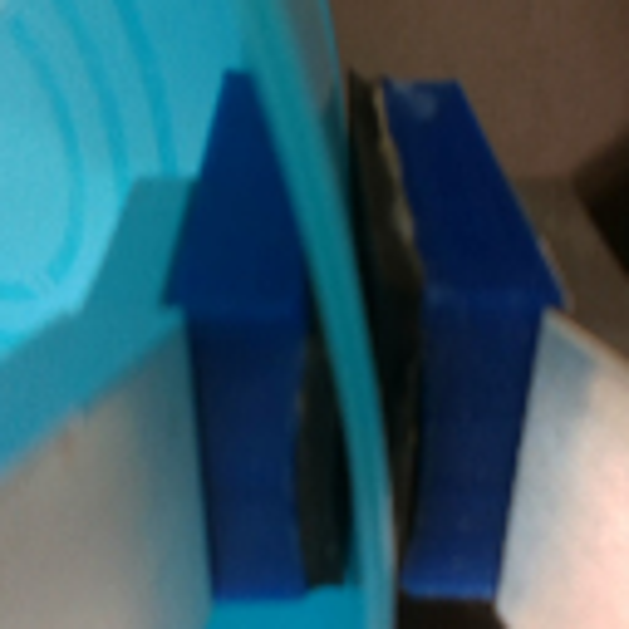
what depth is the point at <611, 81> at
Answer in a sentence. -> The camera is 539 mm from the point at <611, 81>.
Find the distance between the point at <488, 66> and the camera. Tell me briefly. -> Estimated at 526 mm.
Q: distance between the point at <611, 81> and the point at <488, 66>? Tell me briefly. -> About 113 mm.
